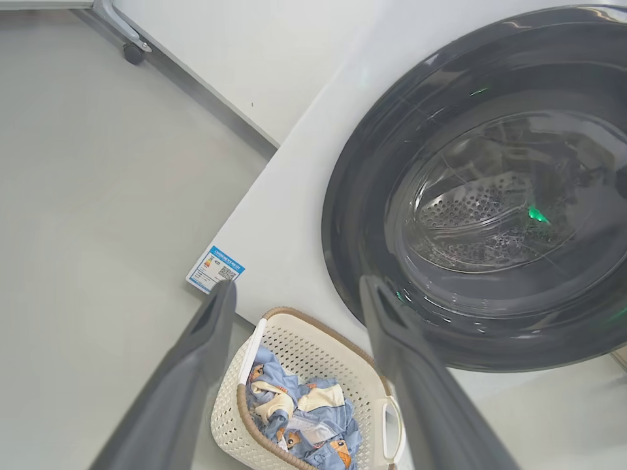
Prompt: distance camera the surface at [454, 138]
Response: 40.6cm

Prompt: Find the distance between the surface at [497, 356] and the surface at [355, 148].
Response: 39.9cm

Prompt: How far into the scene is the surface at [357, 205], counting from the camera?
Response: 43.2cm

